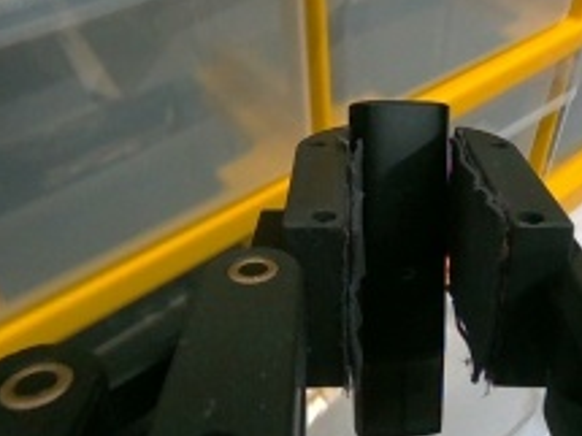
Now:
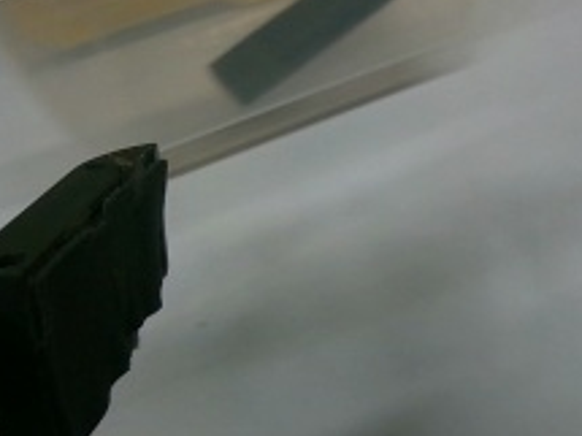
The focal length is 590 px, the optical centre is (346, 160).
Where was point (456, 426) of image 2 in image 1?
out of view
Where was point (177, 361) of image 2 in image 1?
out of view
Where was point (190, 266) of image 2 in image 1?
out of view
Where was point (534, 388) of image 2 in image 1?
out of view
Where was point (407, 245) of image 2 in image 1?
out of view
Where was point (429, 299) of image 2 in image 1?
out of view
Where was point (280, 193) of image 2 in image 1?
out of view
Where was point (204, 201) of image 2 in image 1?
out of view
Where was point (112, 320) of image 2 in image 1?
on the gripper
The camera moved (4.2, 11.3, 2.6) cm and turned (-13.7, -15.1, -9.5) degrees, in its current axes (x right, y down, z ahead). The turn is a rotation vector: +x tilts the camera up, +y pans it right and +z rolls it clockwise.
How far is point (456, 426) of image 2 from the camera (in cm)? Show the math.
In image 1: out of view, so can't triangulate
Depth by eye ≈ 13.5 cm
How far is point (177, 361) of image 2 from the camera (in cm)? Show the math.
In image 1: out of view, so can't triangulate
Depth by eye ≈ 15.0 cm
